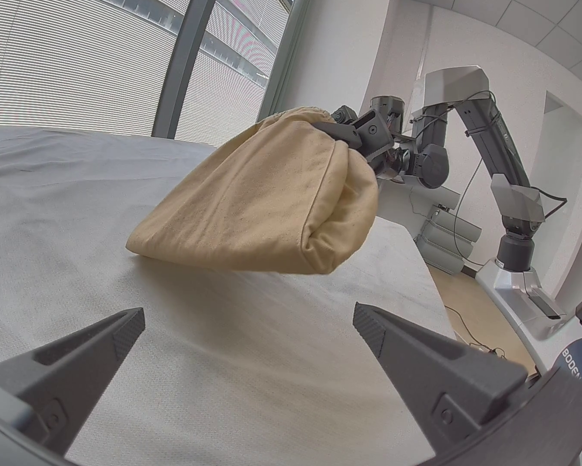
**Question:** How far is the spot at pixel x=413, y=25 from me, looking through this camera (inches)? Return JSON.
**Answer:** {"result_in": 75.0}

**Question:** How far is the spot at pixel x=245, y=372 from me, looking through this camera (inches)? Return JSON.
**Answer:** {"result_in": 7.5}

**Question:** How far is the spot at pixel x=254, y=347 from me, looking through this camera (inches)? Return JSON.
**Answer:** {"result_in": 8.7}

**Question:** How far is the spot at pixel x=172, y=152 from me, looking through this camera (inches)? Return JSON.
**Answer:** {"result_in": 33.3}

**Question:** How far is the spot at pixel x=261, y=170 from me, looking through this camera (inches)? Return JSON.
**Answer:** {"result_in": 6.8}

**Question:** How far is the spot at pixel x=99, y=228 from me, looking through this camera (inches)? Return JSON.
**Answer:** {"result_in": 9.7}

